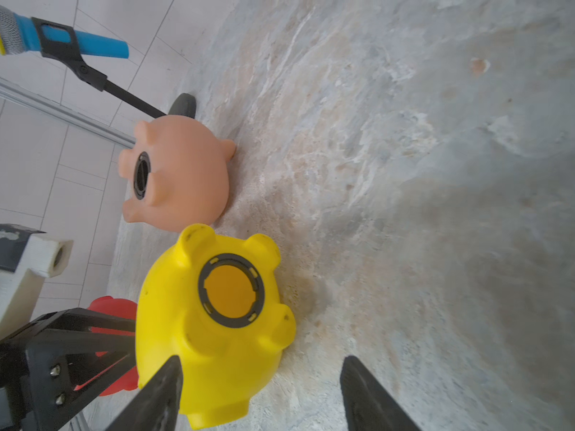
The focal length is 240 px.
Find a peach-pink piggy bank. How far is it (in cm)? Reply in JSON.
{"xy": [172, 168], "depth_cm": 22.3}
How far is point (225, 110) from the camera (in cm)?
34.7
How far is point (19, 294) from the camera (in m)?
0.191
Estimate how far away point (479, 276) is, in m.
0.115
